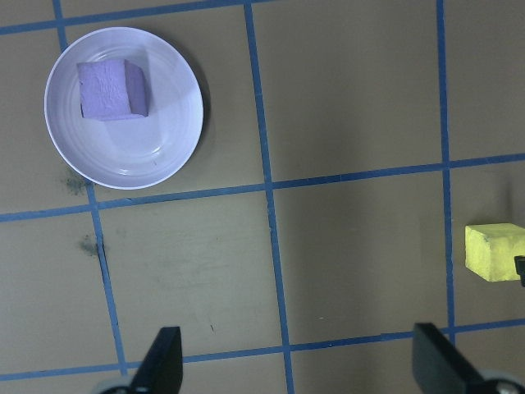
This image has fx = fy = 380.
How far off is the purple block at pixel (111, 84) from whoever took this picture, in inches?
Approximately 16.9 in.
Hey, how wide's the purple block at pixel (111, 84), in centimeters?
Approximately 7.4 cm.
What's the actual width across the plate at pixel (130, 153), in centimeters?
Approximately 19.6 cm.
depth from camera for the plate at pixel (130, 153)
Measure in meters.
Approximately 0.501 m.
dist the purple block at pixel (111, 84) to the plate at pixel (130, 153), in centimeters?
Approximately 10.1 cm.
